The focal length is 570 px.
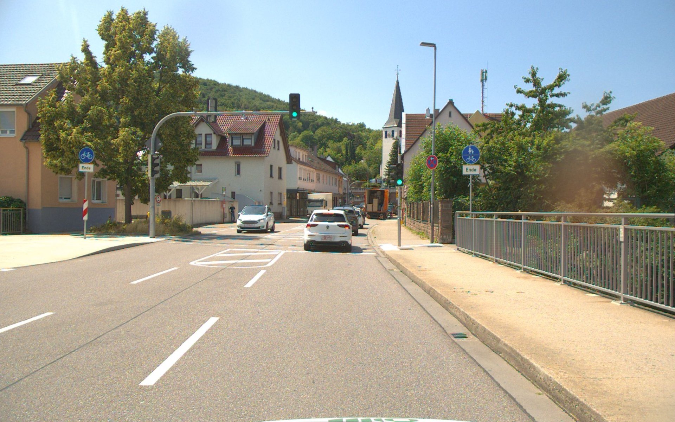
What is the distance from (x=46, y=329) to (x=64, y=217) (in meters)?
28.3

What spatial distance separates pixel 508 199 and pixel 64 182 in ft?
81.7

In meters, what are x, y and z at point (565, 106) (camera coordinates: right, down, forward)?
(10.15, -4.38, 25.90)

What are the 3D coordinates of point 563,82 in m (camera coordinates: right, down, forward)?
(9.36, -5.08, 24.13)

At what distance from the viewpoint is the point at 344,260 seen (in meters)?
17.2

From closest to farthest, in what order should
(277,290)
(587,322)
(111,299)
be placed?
(587,322), (111,299), (277,290)

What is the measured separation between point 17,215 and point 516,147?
24952 mm

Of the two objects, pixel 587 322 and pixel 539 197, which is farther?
pixel 539 197

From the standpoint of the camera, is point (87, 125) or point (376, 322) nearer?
point (376, 322)

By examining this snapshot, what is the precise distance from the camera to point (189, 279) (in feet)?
38.8

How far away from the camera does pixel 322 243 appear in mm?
19915

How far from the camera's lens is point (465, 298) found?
913 centimetres

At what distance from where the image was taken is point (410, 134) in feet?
258

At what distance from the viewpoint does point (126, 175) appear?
28294 millimetres

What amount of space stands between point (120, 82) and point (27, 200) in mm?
8468

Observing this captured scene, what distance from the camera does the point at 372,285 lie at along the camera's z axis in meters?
11.7

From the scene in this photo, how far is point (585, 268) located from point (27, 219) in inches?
1169

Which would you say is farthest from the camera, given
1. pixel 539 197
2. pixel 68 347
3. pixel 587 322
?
pixel 539 197

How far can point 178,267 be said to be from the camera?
548 inches

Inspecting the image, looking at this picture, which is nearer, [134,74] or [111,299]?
[111,299]

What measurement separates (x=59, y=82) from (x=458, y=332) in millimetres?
26219

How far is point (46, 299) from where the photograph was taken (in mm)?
8971

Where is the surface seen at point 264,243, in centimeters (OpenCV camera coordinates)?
(-329, 144, 2379)
